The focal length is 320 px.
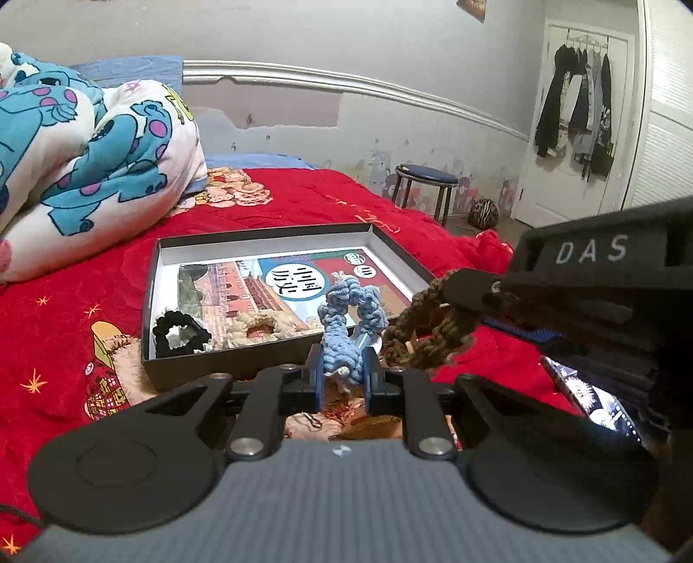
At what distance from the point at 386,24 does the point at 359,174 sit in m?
0.83

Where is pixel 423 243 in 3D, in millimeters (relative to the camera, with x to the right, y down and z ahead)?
(139, -55, 538)

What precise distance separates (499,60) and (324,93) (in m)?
1.51

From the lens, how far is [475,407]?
0.240ft

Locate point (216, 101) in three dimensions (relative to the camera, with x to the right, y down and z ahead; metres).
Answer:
(-0.493, -0.683, 1.063)

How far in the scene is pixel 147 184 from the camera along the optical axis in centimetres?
41.4

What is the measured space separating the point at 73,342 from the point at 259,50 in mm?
1263

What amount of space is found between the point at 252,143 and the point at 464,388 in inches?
53.42

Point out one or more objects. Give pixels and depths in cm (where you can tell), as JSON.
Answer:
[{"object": "blue scrunchie", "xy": [349, 321]}, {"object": "box", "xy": [150, 303], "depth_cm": 28.4}]

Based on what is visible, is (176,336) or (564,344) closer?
(564,344)

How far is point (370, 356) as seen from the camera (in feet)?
0.41

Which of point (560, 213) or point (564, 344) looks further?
point (560, 213)

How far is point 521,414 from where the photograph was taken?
0.228ft

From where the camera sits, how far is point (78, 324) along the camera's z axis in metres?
0.27

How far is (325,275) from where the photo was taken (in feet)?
1.37

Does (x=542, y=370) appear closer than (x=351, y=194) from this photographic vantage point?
Yes

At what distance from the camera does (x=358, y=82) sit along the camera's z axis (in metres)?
1.35

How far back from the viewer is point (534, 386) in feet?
0.87
